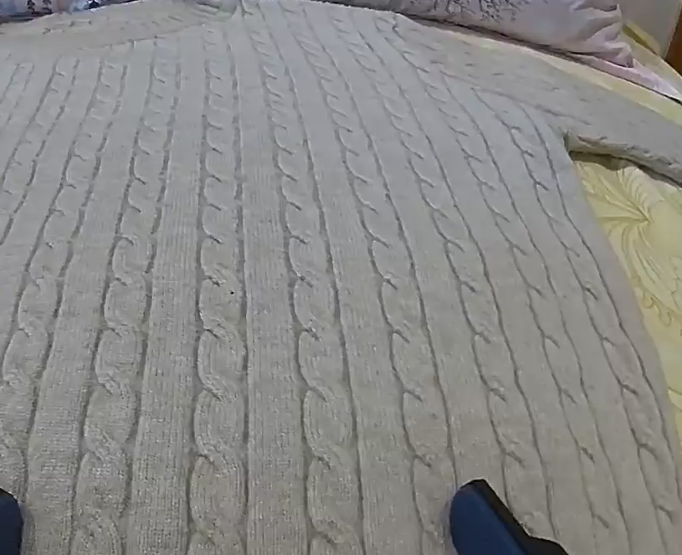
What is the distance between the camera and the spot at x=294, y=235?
6.6 inches.
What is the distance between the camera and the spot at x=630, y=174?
10.3 inches.
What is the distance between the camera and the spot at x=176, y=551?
3.7 inches.
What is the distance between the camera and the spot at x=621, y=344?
6.2 inches.
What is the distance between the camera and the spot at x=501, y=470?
4.7 inches.
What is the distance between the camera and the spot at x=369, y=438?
4.8 inches.
